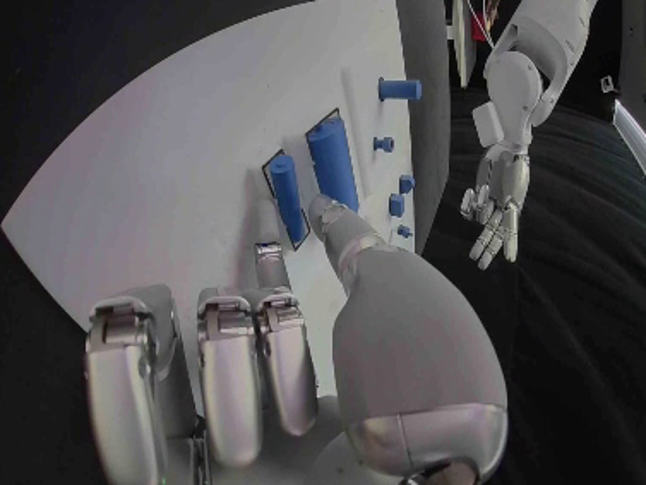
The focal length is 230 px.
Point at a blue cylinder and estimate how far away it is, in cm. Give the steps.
Location: (328, 141)
Opposite edges: (315, 170), (351, 163)
Apparent size = sqrt((351 - 315)**2 + (170 - 163)**2) = 37 px
True size ~ 2.5 cm
Depth = focal length * true size / apparent size = 230 * 2.5 / 37 = 15.5 cm
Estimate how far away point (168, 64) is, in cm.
8.1
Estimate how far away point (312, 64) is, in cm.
14.9
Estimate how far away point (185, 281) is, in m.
0.114
